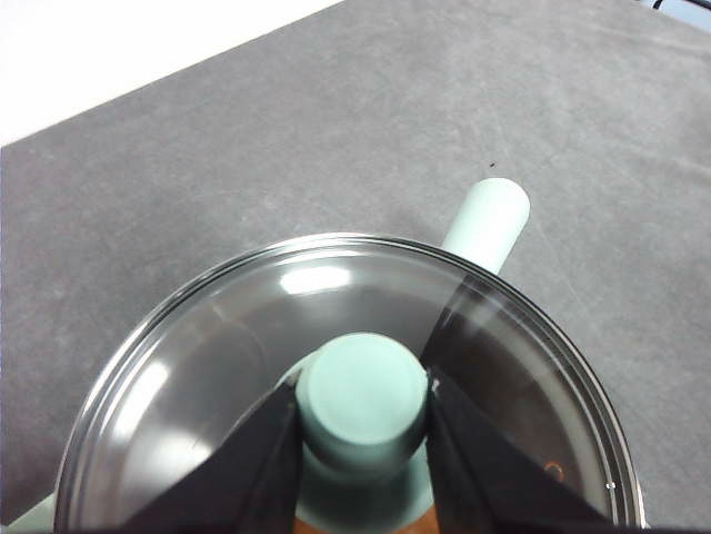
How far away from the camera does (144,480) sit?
0.487 feet

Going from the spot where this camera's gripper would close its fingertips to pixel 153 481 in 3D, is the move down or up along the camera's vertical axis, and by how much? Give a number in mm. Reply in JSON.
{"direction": "down", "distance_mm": 33}

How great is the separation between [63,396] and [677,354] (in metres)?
0.38

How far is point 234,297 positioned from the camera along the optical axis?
0.559ft

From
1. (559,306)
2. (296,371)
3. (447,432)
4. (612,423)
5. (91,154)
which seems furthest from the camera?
(91,154)

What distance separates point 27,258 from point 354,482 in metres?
0.34

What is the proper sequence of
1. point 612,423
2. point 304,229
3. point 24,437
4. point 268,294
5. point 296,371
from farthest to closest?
point 304,229 → point 24,437 → point 268,294 → point 612,423 → point 296,371

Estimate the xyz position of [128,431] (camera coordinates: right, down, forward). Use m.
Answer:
(-0.070, 0.048, 0.150)

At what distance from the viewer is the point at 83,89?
0.44 m

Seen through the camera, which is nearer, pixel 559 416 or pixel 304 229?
pixel 559 416

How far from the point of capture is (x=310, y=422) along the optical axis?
0.10 m

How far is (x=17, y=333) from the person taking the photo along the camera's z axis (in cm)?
31.8

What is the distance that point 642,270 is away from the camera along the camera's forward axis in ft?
1.22

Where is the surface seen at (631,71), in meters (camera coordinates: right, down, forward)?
(0.276, -0.202, 0.523)

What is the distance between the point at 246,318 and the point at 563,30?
0.55 m

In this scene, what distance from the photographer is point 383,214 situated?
1.292 feet

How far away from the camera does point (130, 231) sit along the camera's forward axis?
370mm

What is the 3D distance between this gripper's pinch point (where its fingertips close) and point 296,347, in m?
0.06

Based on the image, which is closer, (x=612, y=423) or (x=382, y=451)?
(x=382, y=451)

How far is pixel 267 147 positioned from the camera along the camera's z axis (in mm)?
432

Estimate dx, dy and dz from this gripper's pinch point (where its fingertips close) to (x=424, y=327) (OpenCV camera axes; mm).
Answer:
(21, -8, 55)

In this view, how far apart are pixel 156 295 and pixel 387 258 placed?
0.22 m

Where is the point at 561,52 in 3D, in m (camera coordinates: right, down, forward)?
(0.210, -0.228, 0.540)

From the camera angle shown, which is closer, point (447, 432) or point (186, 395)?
point (447, 432)

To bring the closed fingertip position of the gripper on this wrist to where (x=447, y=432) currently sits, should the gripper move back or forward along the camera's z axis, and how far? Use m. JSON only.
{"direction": "back", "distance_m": 0.029}

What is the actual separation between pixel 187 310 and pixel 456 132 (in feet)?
1.15

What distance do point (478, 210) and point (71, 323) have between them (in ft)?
0.86
